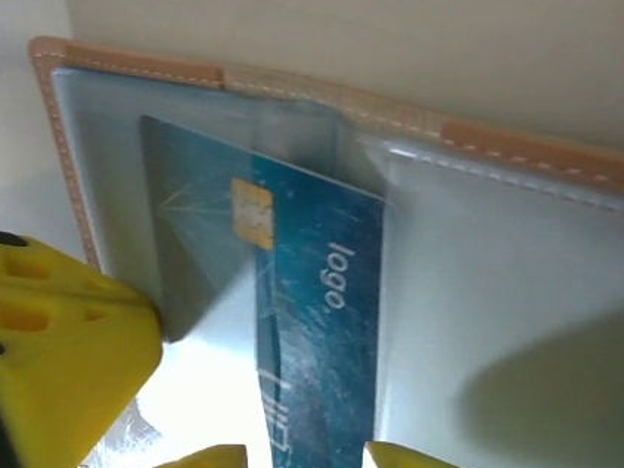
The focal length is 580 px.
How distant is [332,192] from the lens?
3.51 inches

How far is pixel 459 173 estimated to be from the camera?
0.078 m

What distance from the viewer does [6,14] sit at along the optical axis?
14.4 centimetres

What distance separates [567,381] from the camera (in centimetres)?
7.8

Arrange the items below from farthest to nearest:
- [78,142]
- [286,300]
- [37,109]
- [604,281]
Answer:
[37,109]
[78,142]
[286,300]
[604,281]

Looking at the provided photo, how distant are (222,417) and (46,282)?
0.051 metres

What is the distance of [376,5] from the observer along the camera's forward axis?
0.078 m

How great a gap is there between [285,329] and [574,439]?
5.0cm

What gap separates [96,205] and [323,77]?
0.227 ft

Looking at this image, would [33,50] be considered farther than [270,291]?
Yes

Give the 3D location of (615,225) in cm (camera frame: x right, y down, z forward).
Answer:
(3.5, -0.1, 6.7)

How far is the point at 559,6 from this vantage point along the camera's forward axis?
65mm

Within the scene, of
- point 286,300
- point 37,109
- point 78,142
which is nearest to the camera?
point 286,300

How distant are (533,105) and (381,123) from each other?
0.070 feet

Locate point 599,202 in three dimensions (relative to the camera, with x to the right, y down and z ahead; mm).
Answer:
(33, -4, 68)

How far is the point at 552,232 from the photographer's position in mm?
72

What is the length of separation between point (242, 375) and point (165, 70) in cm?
6.3

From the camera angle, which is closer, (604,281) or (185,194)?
(604,281)

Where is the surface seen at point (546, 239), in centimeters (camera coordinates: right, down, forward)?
(2.9, 0.1, 7.3)

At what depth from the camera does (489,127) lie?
2.93 inches

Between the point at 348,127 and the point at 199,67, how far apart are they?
0.033 metres

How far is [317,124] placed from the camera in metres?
0.088
